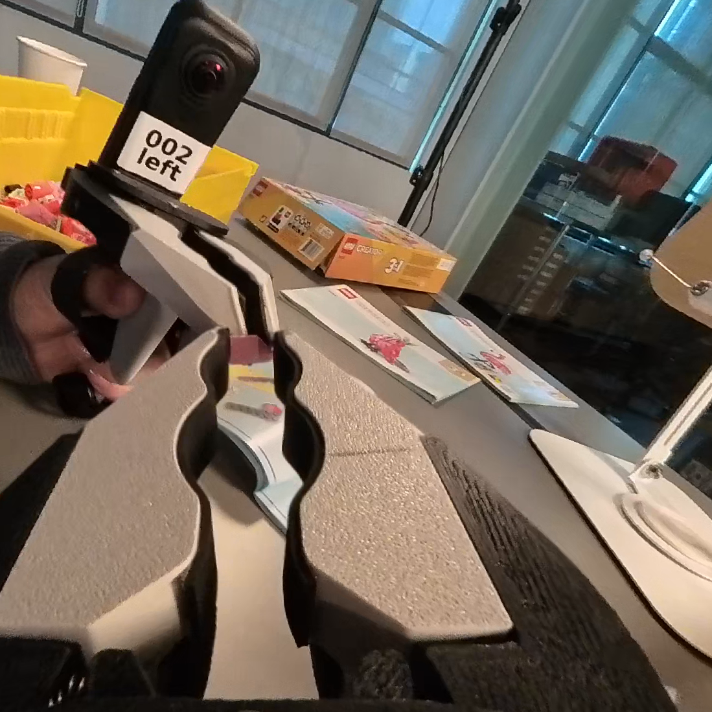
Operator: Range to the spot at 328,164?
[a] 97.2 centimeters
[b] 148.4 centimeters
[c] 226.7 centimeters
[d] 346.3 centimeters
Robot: [d] 346.3 centimeters
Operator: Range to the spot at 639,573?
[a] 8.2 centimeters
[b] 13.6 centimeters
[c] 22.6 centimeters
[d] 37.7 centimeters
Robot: [d] 37.7 centimeters
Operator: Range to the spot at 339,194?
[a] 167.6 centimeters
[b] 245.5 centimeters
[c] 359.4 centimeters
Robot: [c] 359.4 centimeters
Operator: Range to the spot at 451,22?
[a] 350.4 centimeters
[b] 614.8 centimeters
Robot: [a] 350.4 centimeters
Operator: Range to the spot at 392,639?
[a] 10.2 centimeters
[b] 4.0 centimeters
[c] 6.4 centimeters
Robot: [c] 6.4 centimeters
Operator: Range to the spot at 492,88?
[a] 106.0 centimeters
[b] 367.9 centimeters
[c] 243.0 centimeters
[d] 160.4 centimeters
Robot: [b] 367.9 centimeters
